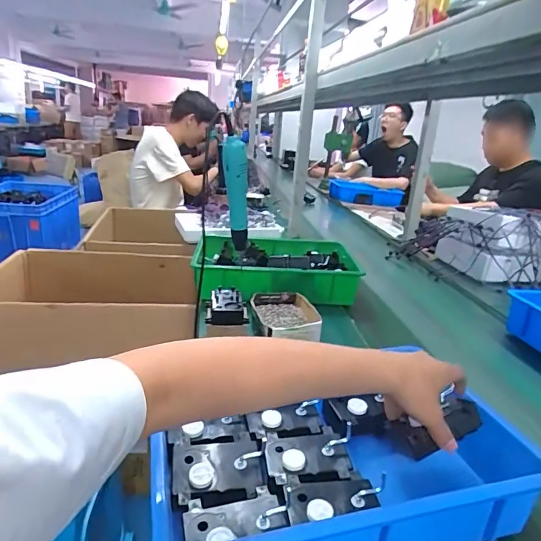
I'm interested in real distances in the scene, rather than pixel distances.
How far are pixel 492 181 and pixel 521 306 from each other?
164.6 centimetres

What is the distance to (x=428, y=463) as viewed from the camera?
570 mm

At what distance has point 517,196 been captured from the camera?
6.832 feet

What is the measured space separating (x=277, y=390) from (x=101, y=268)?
1206mm

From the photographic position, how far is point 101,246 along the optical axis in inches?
57.89

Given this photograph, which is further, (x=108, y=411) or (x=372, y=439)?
(x=372, y=439)

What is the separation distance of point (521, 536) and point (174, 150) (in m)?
1.952

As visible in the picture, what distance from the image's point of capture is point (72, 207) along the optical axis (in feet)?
8.346

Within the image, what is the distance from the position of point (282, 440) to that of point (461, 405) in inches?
8.95

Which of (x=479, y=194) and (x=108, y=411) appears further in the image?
(x=479, y=194)

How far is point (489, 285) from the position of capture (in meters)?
1.392

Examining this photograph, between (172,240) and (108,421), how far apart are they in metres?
1.258

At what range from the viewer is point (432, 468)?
56.8 centimetres

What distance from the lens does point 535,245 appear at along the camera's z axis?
1.390 m

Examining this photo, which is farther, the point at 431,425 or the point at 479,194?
the point at 479,194

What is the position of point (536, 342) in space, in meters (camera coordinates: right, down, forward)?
(0.587, 0.158, 0.943)

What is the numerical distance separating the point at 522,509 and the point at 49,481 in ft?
1.535

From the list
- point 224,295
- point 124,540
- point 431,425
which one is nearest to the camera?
point 431,425

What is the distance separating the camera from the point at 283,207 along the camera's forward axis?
2.498 m

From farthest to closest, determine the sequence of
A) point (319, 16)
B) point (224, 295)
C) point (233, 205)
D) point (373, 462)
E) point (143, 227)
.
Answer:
point (319, 16) → point (143, 227) → point (224, 295) → point (233, 205) → point (373, 462)

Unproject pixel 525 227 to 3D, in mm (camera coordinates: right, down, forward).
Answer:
(825, -140, 1387)

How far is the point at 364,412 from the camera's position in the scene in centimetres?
60.4

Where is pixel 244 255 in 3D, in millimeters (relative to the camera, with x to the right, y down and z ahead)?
(-73, -41, 1197)
